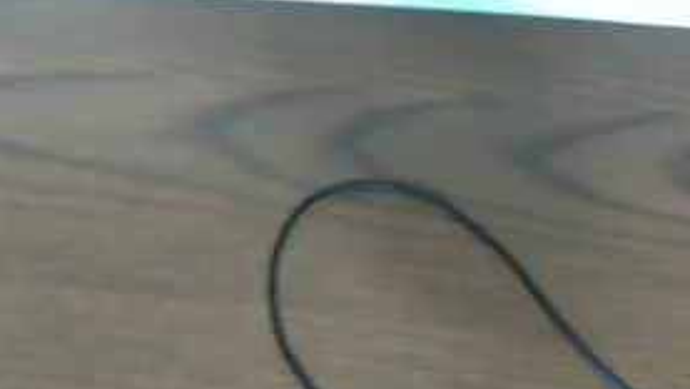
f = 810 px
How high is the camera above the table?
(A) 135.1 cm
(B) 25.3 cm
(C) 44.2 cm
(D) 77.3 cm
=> C
